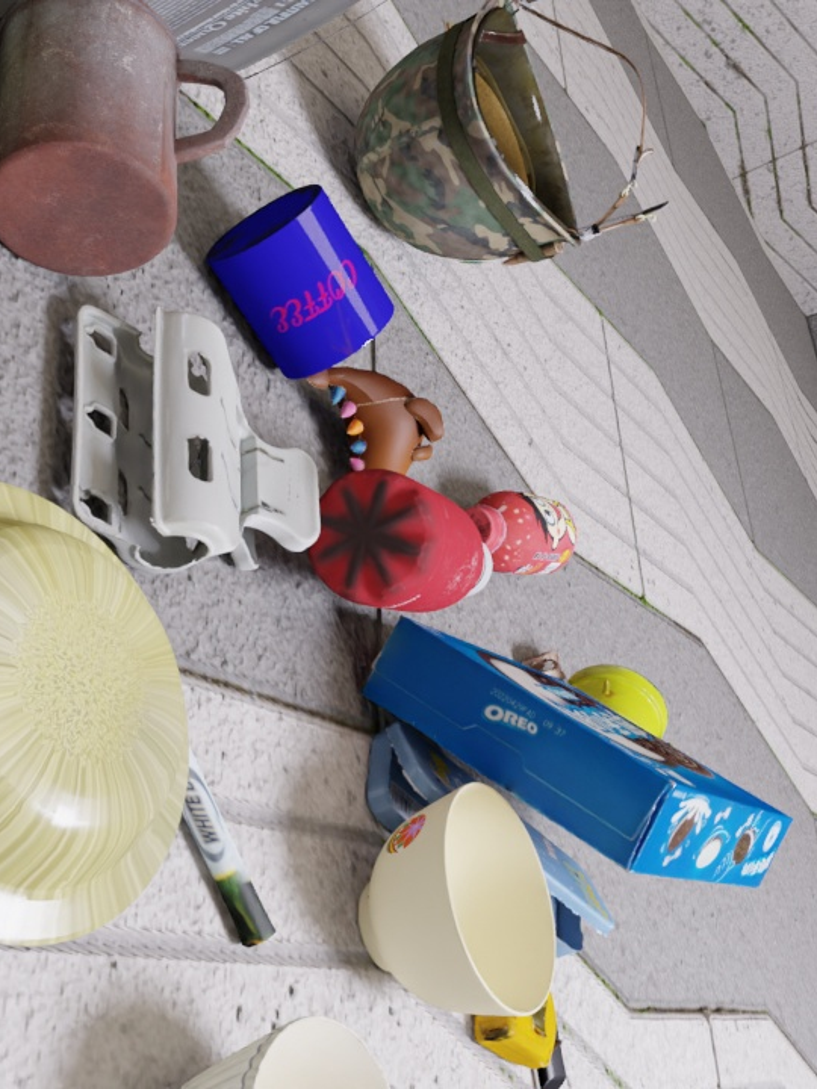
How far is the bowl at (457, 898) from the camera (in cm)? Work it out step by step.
Opposite edges: (471, 783), (471, 1016)
True size ≈ 12.1 cm
Apparent size = 1016 - 783 = 233 px
Focal length ≈ 1390 px
Distance from the camera = focal length · true size / apparent size = 1390 · 12.1 / 233 = 72.2 cm
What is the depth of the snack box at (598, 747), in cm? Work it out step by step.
Opposite edges: (384, 646), (764, 877)
True size ≈ 27.1 cm
Apparent size = √((764 - 384)² + (877 - 646)²) = 445 px
Distance from the camera = focal length · true size / apparent size = 1390 · 27.1 / 445 = 84.6 cm
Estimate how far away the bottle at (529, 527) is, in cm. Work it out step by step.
Opposite edges: (478, 529), (577, 530)
True size ≈ 7.3 cm
Apparent size = √((577 - 478)² + (530 - 529)²) = 99 px
Distance from the camera = focal length · true size / apparent size = 1390 · 7.3 / 99 = 102.5 cm
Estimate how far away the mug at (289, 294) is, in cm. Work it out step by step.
Opposite edges: (254, 212), (351, 355)
True size ≈ 10.4 cm
Apparent size = √((351 - 254)² + (355 - 212)²) = 173 px
Distance from the camera = focal length · true size / apparent size = 1390 · 10.4 / 173 = 83.6 cm
